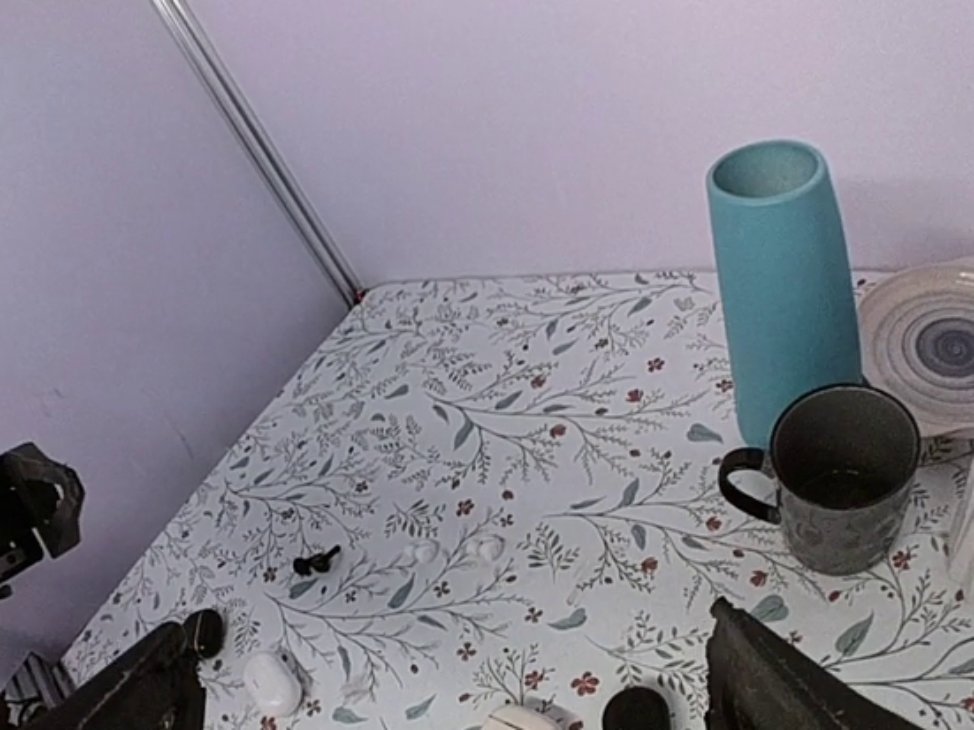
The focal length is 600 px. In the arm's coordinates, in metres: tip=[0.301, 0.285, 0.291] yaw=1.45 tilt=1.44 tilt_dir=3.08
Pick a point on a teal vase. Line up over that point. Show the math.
Teal vase: pixel (773, 207)
Going straight down, the gripper lands: below the image
Offset right in the image ≈ 0.151 m
Offset up in the image ≈ 0.209 m
Image right, in the arm's axes = (cos(yaw), sin(yaw)) = (cos(1.45), sin(1.45)) = (0.121, 0.993)
Image up, in the arm's axes = (-sin(yaw), cos(yaw)) = (-0.993, 0.121)
Move = offset right × image right + offset up × image up = 0.151 × (0.121, 0.993) + 0.209 × (-0.993, 0.121) = (-0.189, 0.175) m
New position = tip + move = (0.301, 0.285) + (-0.189, 0.175) = (0.112, 0.460) m
Distance to move = √((-0.189)² + 0.175²) = 0.258 m
Lined up before the move (within 0.02 m)? 0.258 ≥ 0.02, so no
